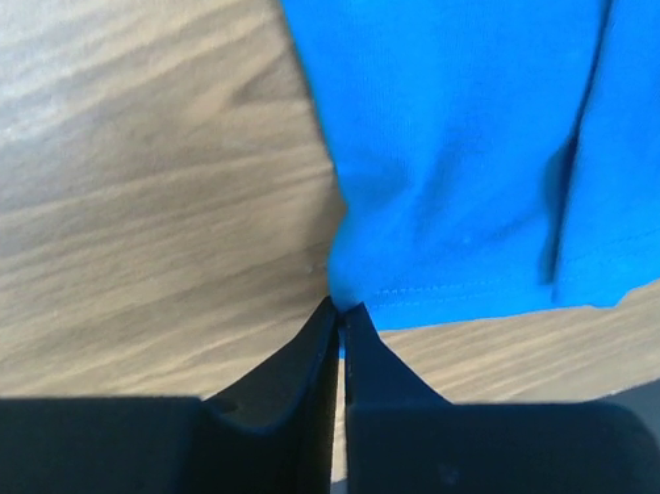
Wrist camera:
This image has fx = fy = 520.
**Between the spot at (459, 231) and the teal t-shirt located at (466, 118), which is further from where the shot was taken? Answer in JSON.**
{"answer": "spot at (459, 231)"}

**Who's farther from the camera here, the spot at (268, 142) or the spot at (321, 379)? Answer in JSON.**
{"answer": "spot at (268, 142)"}

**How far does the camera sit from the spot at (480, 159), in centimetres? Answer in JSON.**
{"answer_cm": 12.3}

